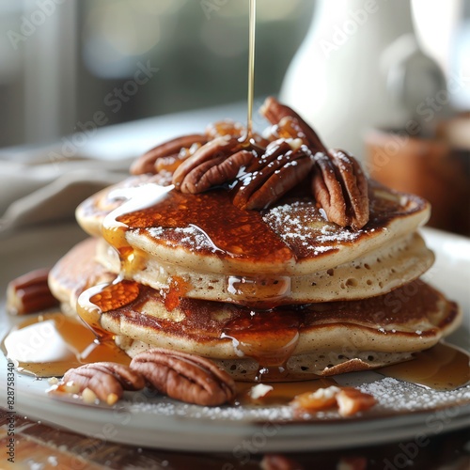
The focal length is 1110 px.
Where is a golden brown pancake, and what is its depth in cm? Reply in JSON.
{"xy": [258, 330], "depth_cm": 30.8}
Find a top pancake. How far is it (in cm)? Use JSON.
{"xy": [240, 228], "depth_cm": 31.5}
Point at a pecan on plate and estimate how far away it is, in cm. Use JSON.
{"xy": [185, 376], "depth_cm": 29.2}
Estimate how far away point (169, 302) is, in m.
0.318
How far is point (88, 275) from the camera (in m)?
0.348
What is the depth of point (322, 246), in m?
0.312
